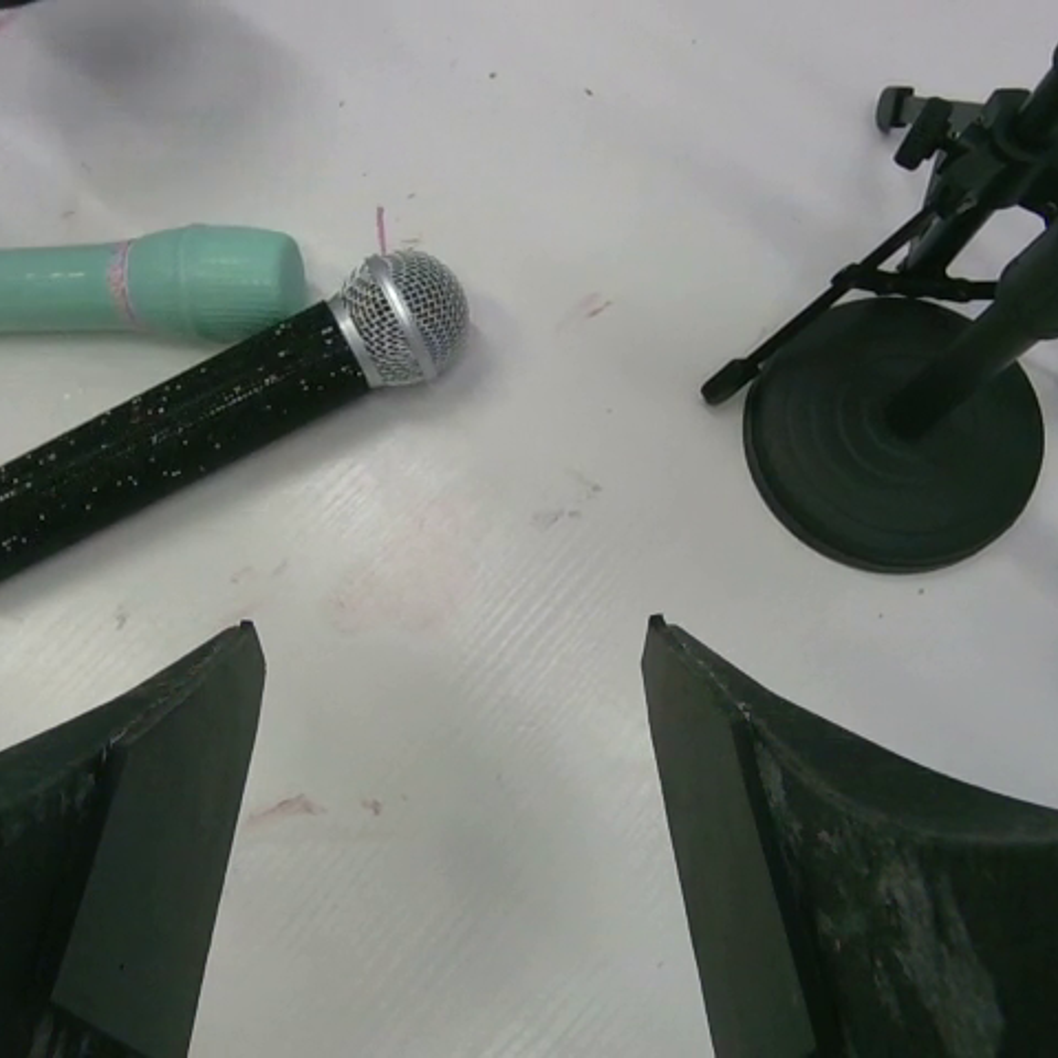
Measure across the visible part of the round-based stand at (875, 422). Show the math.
Physical size ≈ 10.4 cm
Opposite edges: (789, 342), (998, 535)
Apparent size = √((998 - 789)² + (535 - 342)²) = 284 px
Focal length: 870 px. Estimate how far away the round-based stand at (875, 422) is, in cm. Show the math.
Depth = focal length · physical size / apparent size = 870 · 10.4 / 284 = 31.9 cm
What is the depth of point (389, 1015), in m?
0.300
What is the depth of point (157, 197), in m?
0.385
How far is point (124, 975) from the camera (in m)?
0.092
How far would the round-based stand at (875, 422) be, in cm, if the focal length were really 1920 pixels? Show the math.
Depth = focal length · physical size / apparent size = 1920 · 10.4 / 284 = 70.3 cm
